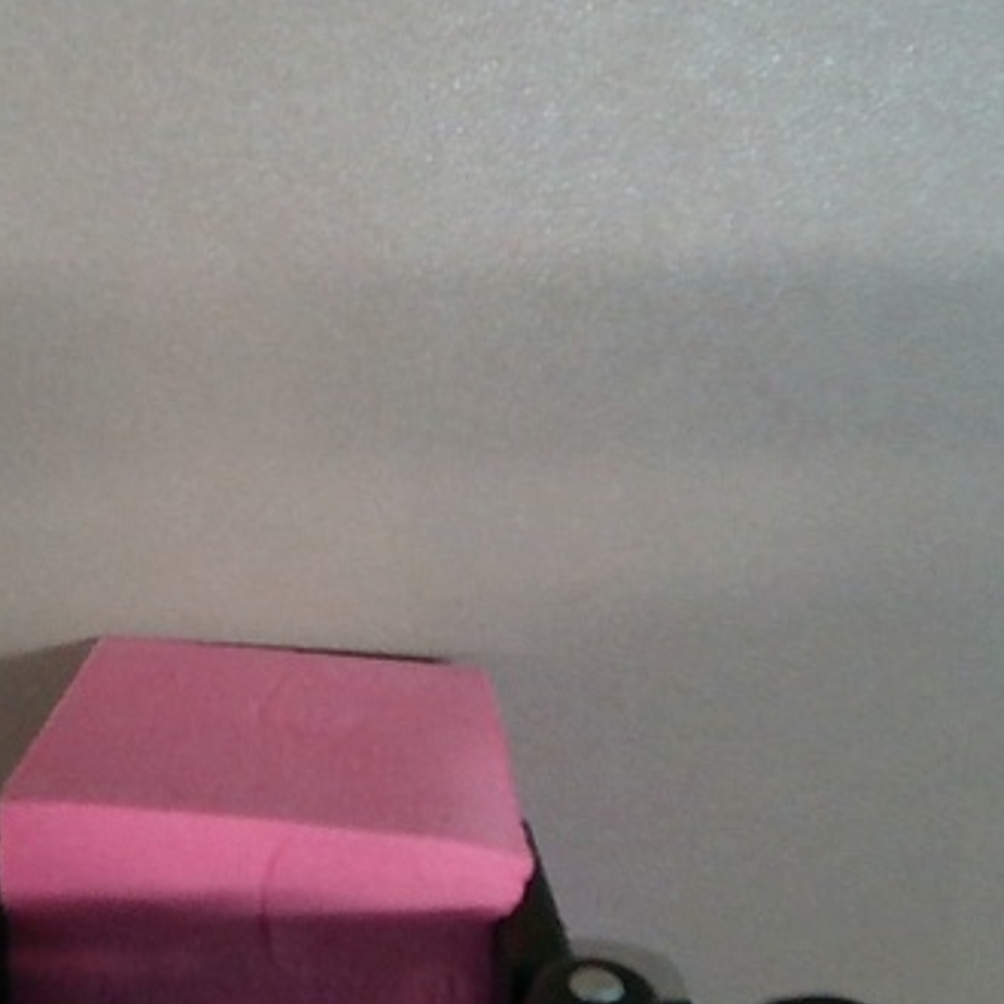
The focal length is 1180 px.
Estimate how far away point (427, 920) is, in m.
0.129
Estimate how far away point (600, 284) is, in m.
0.180
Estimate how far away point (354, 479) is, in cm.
18.0
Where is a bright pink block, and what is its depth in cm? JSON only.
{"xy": [263, 856], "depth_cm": 12.8}
